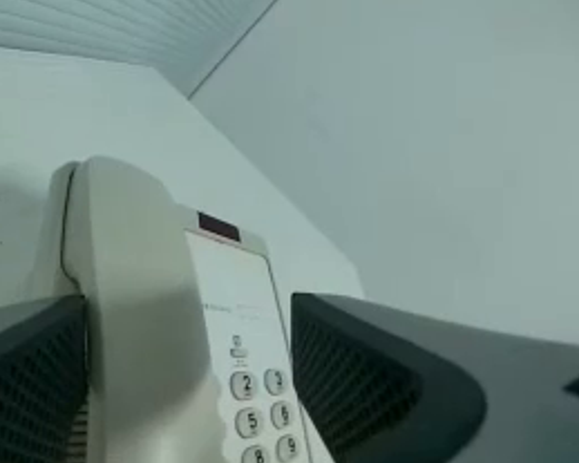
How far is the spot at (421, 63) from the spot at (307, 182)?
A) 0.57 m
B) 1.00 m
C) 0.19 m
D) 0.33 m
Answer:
A
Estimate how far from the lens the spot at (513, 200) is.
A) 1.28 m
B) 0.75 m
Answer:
A
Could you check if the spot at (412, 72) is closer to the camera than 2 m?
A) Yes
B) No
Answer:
A
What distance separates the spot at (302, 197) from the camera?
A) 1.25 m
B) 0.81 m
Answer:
A
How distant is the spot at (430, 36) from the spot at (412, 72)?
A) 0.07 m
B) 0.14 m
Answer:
B
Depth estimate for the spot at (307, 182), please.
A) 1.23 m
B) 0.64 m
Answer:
A
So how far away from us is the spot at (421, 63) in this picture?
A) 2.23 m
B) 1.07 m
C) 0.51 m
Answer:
B
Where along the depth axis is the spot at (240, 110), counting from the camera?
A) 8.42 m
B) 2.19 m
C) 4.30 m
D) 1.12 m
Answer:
D
